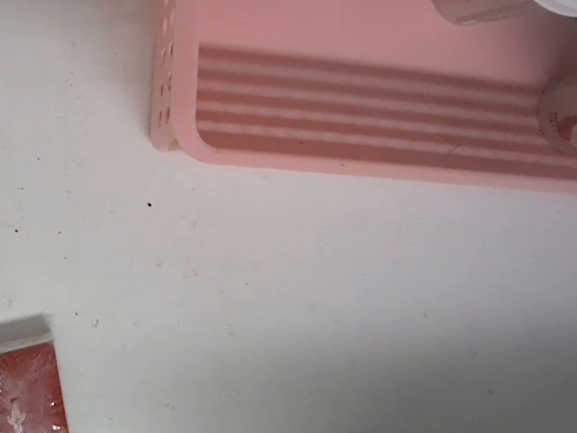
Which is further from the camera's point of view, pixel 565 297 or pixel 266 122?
pixel 565 297

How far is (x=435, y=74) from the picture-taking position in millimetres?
382

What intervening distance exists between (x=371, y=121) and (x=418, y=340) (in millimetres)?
124

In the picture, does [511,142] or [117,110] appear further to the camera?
[511,142]

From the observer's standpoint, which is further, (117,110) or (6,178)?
(117,110)

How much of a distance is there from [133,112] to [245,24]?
0.082m

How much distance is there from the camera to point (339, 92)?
1.150 feet

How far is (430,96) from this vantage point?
381 millimetres

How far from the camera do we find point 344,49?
0.351 metres

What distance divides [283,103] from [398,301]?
0.427 feet

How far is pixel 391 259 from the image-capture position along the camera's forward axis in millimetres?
373

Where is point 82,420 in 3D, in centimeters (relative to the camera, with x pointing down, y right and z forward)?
(10.2, -10.7, 28.5)

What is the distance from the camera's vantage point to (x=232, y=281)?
12.76 inches

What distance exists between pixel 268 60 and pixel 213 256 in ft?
0.361

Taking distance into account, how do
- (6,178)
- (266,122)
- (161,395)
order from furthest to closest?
(266,122) > (161,395) > (6,178)

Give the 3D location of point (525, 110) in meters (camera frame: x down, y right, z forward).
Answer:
(-0.065, 0.137, 0.414)

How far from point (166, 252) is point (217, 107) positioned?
81 mm

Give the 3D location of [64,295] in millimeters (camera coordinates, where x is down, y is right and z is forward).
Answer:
(41, -116, 277)

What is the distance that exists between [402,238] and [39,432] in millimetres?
233

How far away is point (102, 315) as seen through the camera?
0.288 m

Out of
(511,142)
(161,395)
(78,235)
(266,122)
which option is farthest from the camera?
(511,142)

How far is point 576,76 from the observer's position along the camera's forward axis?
405 mm

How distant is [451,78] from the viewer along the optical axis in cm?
38.7
